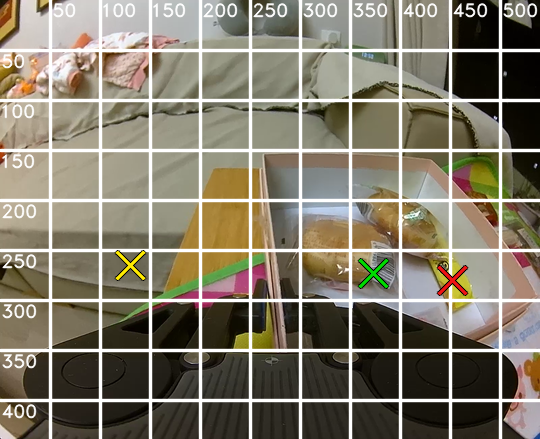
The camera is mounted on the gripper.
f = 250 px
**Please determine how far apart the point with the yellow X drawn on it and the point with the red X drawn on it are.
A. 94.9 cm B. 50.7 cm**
B.

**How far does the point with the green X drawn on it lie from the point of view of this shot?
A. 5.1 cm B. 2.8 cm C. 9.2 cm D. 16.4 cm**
D.

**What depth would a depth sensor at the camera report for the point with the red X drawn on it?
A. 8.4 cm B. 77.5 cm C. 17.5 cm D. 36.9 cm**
C.

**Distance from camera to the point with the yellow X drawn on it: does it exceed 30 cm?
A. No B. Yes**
B.

